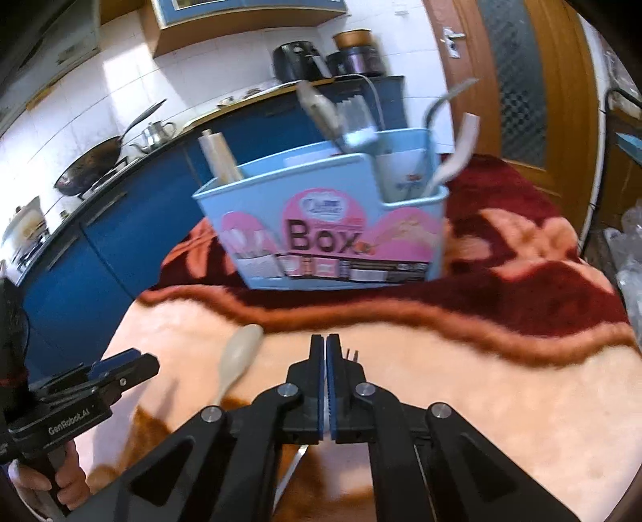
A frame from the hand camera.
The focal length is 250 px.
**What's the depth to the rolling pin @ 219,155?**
7.8in

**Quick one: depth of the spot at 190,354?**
7.4in

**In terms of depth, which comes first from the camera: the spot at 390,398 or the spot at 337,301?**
The spot at 390,398

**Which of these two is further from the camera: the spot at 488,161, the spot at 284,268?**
The spot at 488,161

